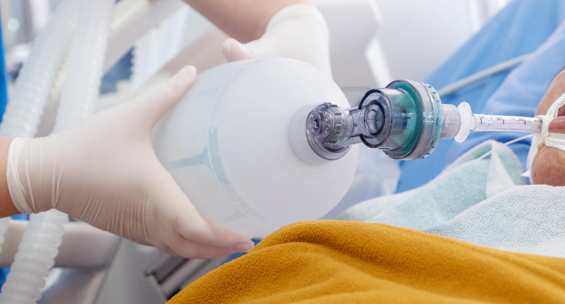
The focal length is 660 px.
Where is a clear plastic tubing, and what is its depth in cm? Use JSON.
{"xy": [506, 123], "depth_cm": 50.4}
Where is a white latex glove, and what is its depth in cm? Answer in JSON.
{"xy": [118, 177], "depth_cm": 51.1}
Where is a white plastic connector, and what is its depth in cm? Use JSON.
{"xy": [465, 122], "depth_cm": 45.2}
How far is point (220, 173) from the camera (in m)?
0.465
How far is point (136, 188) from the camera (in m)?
0.510
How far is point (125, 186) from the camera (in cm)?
51.2
